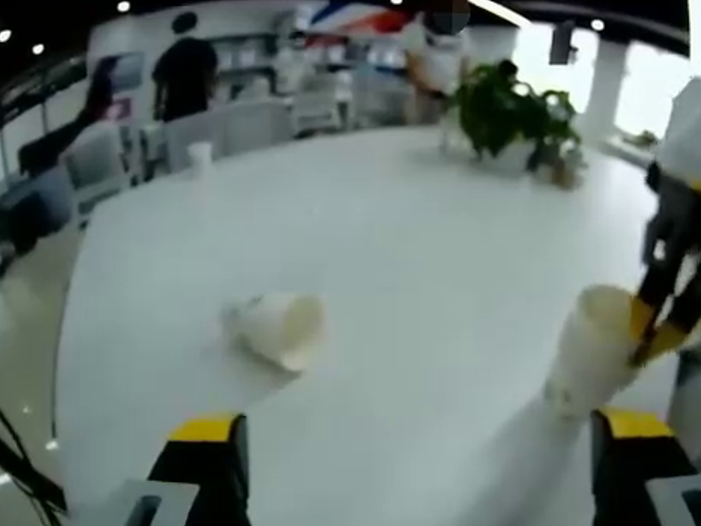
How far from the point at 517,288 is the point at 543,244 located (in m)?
0.161

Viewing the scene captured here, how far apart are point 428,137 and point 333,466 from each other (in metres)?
1.226

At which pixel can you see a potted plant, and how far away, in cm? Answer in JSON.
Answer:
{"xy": [508, 113], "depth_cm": 68.0}

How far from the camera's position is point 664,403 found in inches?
7.72

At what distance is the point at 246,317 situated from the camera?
0.280 m

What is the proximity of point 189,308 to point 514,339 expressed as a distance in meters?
0.400

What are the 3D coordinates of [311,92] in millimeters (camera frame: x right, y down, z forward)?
(-471, -1741, 2963)

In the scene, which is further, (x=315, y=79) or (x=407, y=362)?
(x=315, y=79)

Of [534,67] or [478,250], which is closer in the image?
[478,250]

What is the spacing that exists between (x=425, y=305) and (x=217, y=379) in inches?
9.81

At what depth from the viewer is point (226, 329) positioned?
33.6 centimetres

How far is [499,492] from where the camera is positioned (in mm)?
179

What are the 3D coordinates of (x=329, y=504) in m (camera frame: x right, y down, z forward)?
(-0.025, 0.176, 0.188)

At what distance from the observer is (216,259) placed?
0.472 metres

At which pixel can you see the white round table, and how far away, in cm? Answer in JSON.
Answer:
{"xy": [425, 243], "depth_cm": 48.8}

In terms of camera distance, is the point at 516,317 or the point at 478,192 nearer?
the point at 516,317

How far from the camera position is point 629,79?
2721 millimetres

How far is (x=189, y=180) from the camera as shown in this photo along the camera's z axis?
0.846 metres

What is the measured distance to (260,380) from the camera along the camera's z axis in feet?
0.948
